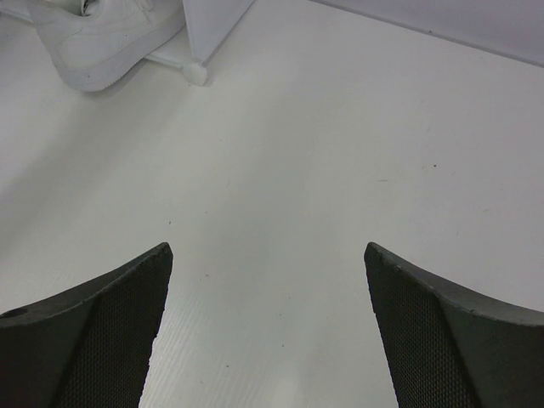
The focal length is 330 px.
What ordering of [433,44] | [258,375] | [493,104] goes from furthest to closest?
[433,44] > [493,104] > [258,375]

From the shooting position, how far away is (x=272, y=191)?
16.94 inches

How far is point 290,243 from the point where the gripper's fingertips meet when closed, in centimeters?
25.2

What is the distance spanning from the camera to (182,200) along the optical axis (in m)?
0.42

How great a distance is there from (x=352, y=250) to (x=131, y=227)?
0.27 metres

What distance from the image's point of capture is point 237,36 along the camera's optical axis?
22.21 inches

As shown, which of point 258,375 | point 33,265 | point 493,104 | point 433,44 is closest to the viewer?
point 258,375

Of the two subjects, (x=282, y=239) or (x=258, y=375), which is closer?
(x=258, y=375)

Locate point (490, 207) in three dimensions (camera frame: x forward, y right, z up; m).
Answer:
(0.424, 0.283, -0.004)

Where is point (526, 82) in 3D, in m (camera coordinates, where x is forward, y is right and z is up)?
(0.528, 0.412, 0.197)

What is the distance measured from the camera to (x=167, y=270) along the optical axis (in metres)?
0.14

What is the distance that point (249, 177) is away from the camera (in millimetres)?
439

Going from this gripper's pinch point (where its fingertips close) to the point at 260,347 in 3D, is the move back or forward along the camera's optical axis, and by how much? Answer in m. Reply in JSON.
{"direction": "forward", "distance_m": 0.198}

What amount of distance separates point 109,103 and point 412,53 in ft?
1.62

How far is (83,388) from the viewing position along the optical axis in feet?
0.26

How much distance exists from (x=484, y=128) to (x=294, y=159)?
11.34 inches

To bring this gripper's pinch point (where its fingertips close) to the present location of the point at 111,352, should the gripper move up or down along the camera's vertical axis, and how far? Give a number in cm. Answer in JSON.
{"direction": "down", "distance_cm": 2.1}

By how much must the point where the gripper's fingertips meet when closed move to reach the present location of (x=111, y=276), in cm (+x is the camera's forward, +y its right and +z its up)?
(-4.5, -4.8, -0.2)

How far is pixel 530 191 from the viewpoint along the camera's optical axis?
43.7 cm

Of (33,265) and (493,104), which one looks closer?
(33,265)

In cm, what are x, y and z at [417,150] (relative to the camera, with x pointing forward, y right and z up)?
(46.3, 20.6, 7.5)

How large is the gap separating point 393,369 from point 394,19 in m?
0.65

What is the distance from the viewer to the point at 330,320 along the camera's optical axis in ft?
1.18

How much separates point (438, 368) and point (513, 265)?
0.40m

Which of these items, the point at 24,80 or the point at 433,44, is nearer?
the point at 24,80

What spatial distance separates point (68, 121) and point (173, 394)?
0.40 meters

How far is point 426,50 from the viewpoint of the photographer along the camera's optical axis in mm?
557
